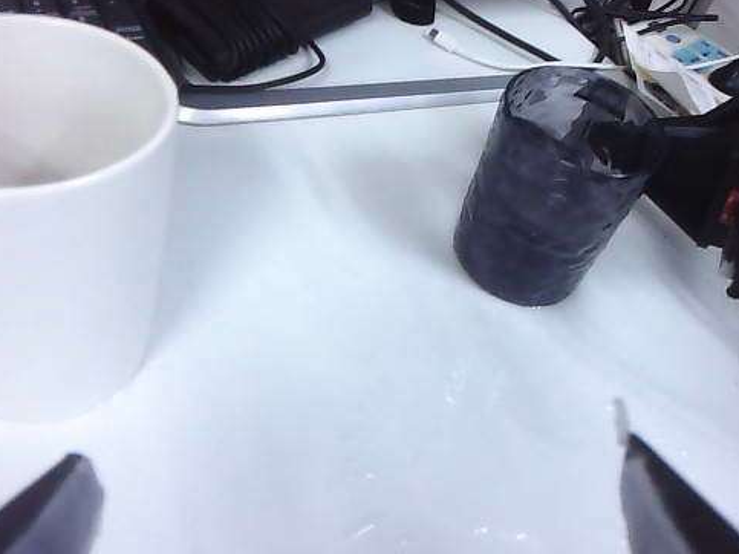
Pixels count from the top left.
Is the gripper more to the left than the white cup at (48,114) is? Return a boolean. false
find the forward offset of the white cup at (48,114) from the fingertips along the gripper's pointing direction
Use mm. about 158 millimeters
